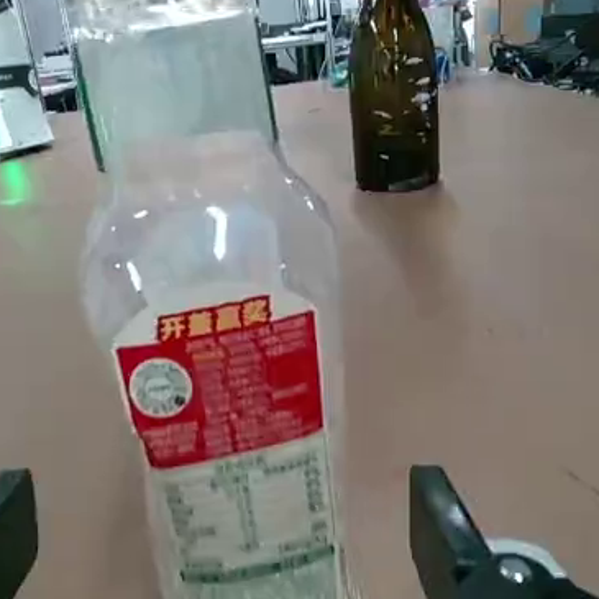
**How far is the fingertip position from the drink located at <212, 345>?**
~1.8 inches

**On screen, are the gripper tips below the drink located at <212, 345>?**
yes

